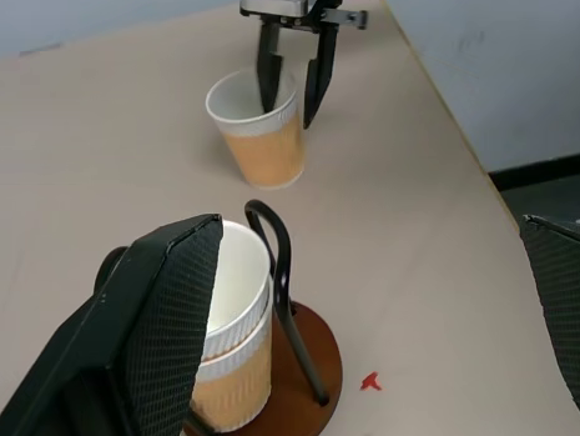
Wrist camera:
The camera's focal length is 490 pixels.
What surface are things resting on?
They are on a plain, light beige-grey tabletop.
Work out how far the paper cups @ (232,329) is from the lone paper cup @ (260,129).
19.2 cm.
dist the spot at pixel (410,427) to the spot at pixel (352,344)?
6.1 cm.
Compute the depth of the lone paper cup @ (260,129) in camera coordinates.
36.4 cm.
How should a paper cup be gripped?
Gently, to avoid crushing it.
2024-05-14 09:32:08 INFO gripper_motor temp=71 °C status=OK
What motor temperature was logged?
71 °C
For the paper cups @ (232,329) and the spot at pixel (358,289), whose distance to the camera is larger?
The spot at pixel (358,289).
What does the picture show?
A robot gripper holds the rim of a paper cup on a table, while more paper cups sit stacked in a holder with a round brown base near another gripper's jaws.
